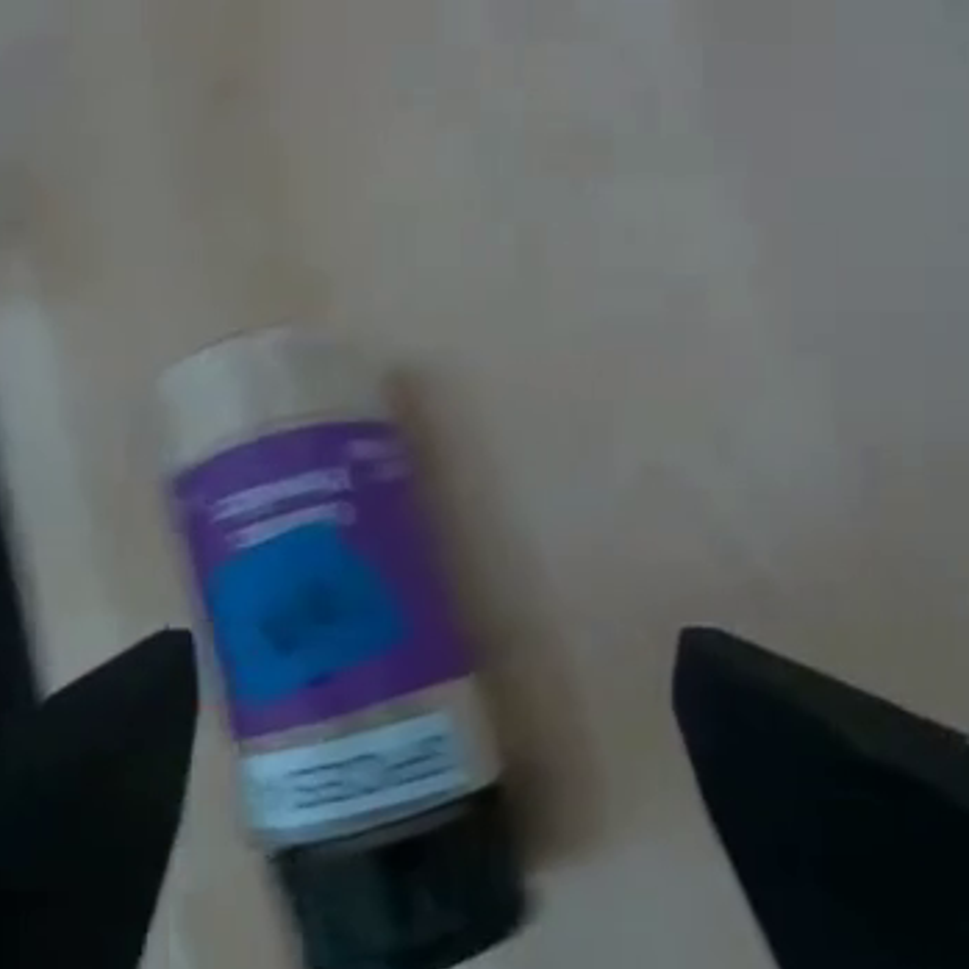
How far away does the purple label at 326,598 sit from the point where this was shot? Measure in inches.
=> approx. 6.0 inches
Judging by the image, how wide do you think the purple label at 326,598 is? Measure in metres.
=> approx. 0.042 metres
